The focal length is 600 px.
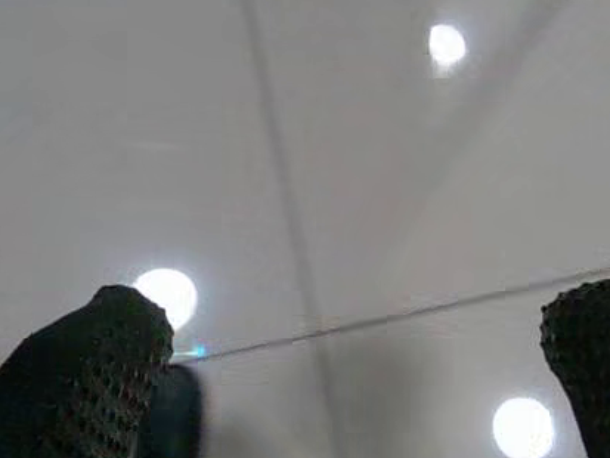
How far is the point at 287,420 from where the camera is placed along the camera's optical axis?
574 millimetres

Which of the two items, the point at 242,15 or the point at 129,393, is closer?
the point at 129,393

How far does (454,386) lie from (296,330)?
171mm

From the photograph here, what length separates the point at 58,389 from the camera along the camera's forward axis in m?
0.069

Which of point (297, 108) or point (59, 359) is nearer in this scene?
point (59, 359)

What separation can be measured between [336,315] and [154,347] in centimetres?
50.4

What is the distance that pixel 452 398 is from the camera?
0.593 metres

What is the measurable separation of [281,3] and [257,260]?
27.5 cm

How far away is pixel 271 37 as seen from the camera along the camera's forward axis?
635 millimetres

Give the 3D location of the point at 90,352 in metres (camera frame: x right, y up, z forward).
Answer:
(-0.028, -0.016, 0.076)

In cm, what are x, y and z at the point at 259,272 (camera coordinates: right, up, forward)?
(-4.6, -4.5, 59.6)

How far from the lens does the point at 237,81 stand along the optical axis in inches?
24.54

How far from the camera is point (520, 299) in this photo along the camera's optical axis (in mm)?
618

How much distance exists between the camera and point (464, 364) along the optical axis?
0.600 m

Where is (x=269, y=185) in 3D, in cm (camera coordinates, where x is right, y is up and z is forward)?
(-3.6, 4.3, 60.9)

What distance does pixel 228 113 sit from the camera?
0.617 metres

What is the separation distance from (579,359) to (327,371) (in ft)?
1.671

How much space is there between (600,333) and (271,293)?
20.25 inches

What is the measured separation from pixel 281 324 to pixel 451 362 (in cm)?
17.8

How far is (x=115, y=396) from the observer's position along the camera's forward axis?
8.2 centimetres
